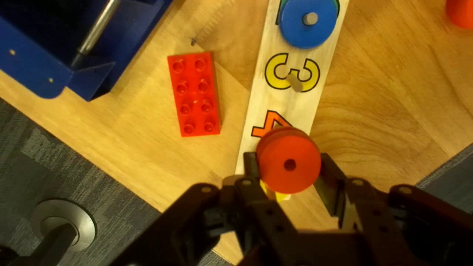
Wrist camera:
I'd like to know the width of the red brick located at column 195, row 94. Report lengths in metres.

0.033 m

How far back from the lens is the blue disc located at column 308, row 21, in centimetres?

16.9 cm

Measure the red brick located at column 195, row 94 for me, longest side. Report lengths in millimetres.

63 mm

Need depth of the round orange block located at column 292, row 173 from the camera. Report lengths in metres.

0.166 m

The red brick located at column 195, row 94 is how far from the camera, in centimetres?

20.3 cm

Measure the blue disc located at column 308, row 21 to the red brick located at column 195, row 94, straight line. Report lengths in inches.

3.6 in

